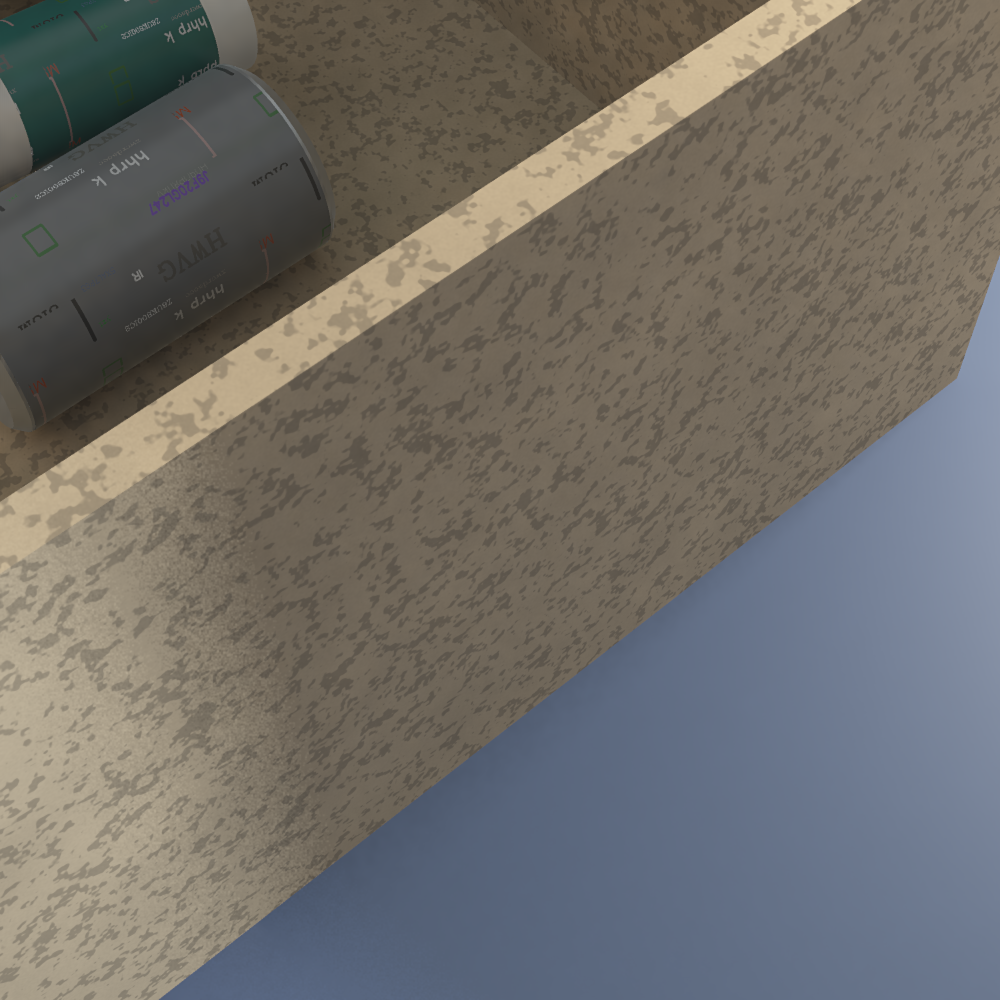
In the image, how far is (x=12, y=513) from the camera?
1.020ft

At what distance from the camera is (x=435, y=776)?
51.5 centimetres

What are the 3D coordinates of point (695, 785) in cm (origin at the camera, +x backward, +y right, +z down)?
(-51.8, 5.5, 8.1)

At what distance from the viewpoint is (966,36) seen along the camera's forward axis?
41.6 cm

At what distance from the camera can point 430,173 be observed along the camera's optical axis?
0.632 m

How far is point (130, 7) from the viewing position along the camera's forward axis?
57.2cm

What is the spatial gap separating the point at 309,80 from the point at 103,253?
5.79 inches

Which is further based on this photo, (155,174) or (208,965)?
(155,174)

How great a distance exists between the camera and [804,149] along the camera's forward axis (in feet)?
1.311

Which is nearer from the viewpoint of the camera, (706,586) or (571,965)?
(571,965)

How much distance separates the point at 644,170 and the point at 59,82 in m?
0.267

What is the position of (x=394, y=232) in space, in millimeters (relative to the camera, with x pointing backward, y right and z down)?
(-619, -36, -91)

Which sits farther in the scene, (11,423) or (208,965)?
(11,423)

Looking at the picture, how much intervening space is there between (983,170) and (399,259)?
207 millimetres

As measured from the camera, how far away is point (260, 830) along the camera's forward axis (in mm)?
456

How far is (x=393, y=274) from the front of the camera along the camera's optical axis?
336 mm

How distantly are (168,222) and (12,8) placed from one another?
18.1cm

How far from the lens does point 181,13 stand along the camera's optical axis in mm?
578

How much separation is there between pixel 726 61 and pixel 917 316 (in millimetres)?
180

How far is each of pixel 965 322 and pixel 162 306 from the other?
244 millimetres

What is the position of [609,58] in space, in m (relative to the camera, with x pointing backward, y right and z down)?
(-0.621, 0.037, -0.150)
